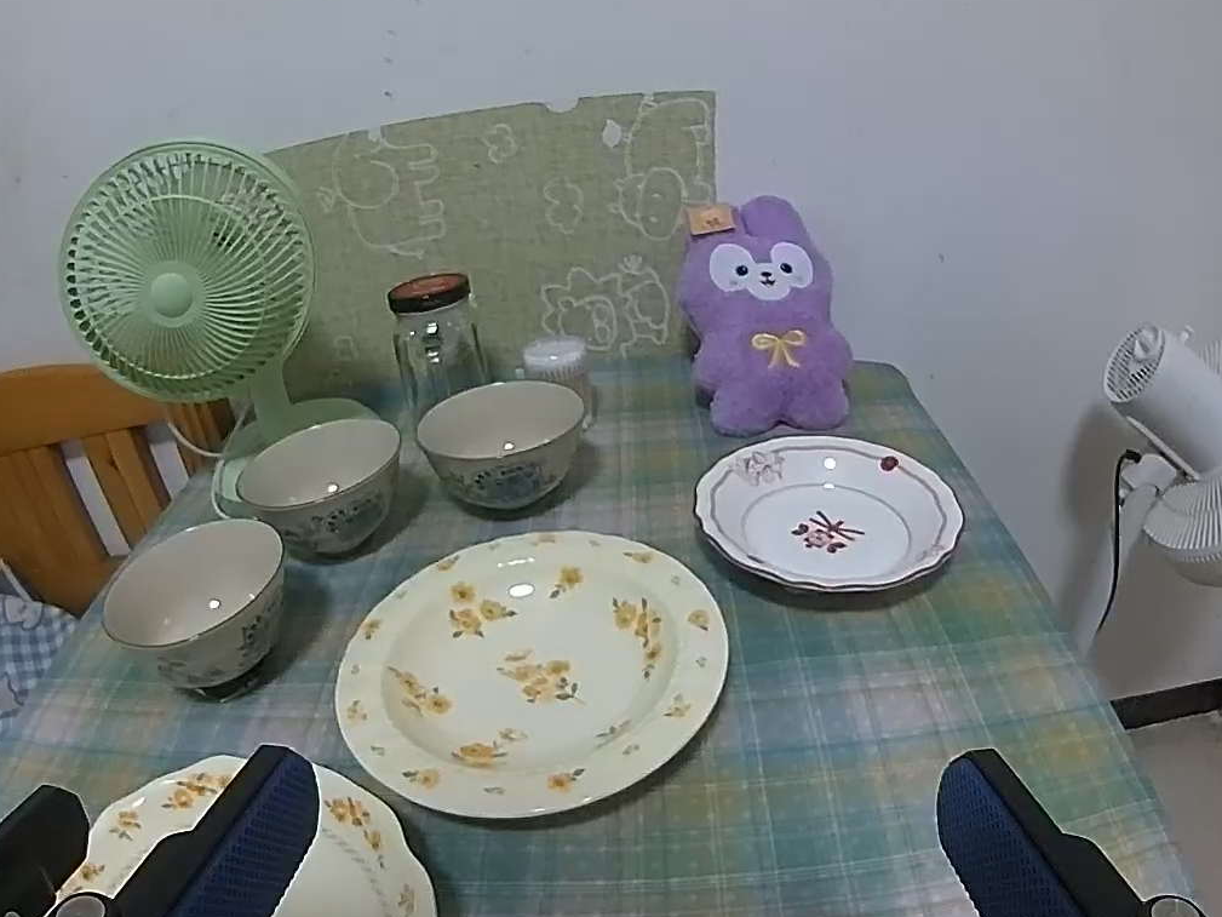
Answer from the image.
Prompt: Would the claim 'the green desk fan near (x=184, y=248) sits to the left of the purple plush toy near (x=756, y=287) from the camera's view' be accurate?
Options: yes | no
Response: yes

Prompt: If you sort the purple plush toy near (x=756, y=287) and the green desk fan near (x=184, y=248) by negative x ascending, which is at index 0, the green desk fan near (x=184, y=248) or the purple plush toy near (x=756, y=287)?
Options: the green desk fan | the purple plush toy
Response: the purple plush toy

